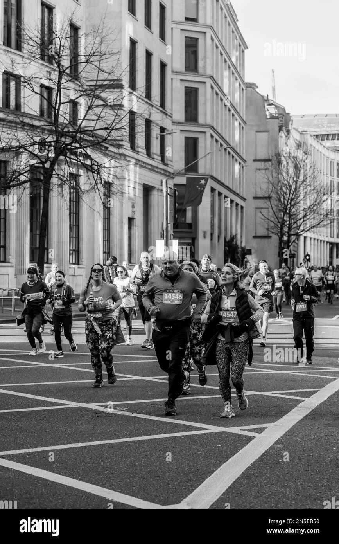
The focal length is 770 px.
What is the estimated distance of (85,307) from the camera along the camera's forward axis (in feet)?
35.1

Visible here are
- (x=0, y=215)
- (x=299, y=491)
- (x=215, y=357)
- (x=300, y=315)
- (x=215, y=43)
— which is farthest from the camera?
(x=215, y=43)

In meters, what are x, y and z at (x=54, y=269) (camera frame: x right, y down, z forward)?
(-2.95, -0.06, 19.92)

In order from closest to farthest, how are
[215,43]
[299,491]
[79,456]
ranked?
[299,491], [79,456], [215,43]

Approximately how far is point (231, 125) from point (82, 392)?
2537 inches

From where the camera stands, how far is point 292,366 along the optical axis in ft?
44.8

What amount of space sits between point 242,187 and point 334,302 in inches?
1431

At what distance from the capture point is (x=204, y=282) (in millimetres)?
12273

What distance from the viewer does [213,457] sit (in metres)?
6.46

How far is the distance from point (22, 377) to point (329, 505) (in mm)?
7501

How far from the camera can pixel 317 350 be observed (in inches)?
643

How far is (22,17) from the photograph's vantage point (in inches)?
1361

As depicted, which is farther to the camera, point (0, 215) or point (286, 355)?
point (0, 215)

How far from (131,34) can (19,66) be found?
12.0 meters

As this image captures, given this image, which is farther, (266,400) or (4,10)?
(4,10)

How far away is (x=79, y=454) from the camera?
257 inches

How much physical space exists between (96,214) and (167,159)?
40.4 ft

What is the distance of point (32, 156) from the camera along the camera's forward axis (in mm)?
29234

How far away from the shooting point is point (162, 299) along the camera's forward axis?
8.97m

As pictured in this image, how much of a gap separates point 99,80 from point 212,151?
108 feet

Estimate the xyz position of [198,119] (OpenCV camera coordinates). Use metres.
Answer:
(2.27, -11.98, 60.66)

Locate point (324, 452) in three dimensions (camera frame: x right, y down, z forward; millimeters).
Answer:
(1325, 1544, 6613)

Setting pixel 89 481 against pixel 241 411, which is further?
pixel 241 411
